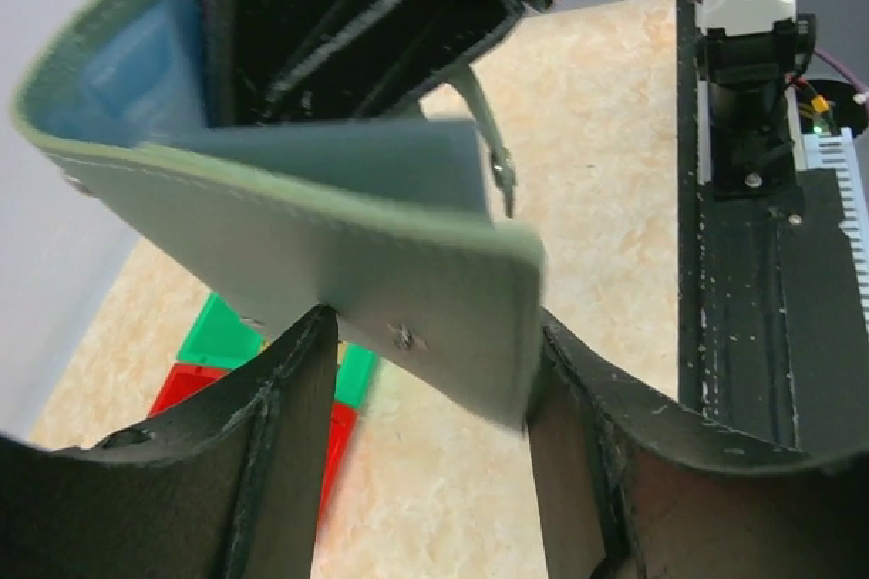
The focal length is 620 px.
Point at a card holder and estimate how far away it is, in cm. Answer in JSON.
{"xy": [386, 258], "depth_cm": 10.0}
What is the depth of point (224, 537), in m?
0.067
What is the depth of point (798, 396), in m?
0.442
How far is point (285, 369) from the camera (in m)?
0.104
